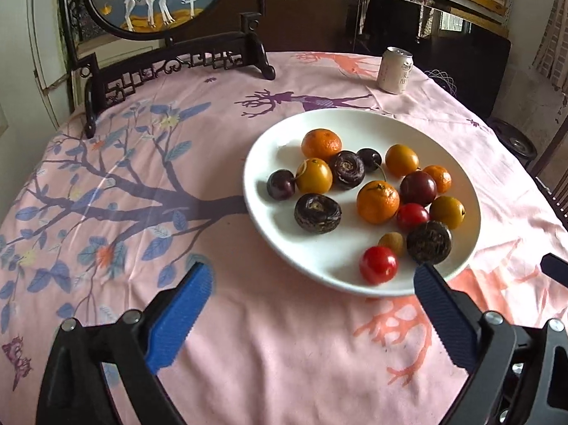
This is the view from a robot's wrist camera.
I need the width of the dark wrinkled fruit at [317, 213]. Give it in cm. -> 4.1 cm.
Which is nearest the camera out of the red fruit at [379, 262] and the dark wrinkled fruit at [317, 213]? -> The red fruit.
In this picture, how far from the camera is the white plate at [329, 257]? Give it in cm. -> 21.5 cm.
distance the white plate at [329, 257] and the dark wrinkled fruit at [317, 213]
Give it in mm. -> 39 mm.
